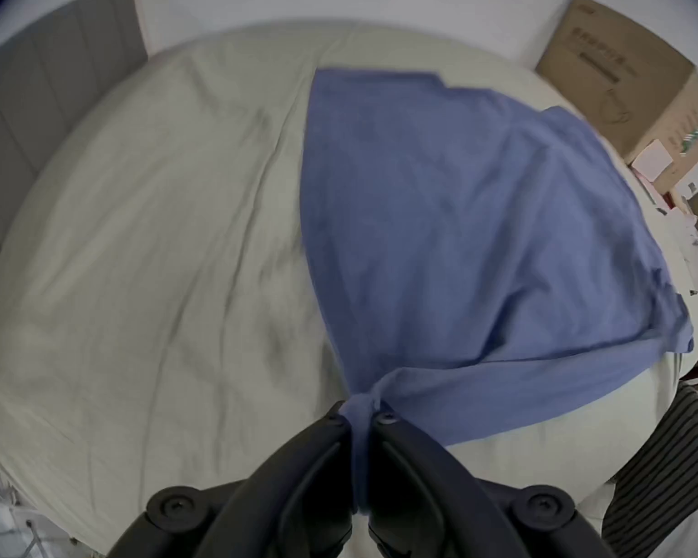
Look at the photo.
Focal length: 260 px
**Question:** Please report the distance between the lens and point (x=417, y=338). Report lengths in centimeters. Reply in plain English.
**Answer:** The range from the camera to point (x=417, y=338) is 16.6 centimeters.

**Question:** Depth of point (x=560, y=223) from the viewer? Report lengths in centimeters. Reply in plain English.
**Answer:** Point (x=560, y=223) lies at roughly 22.5 centimeters from the camera.

**Question:** Estimate the distance from the camera to point (x=240, y=149). Report lengths in centimeters. Reply in plain English.
**Answer:** The z-distance from the camera to point (x=240, y=149) is 22.1 centimeters.

**Question:** How far does point (x=564, y=300) lie from the point of view of this shot? Report lengths in centimeters. Reply in plain English.
**Answer:** The depth at point (x=564, y=300) is 18.6 centimeters.

**Question:** How far apart are point (x=240, y=149) and point (x=169, y=173) in real space, point to point? Report lengths in centimeters. Reply in plain English.
**Answer:** A string stretched from point (x=240, y=149) to point (x=169, y=173) would measure 7.8 centimeters.

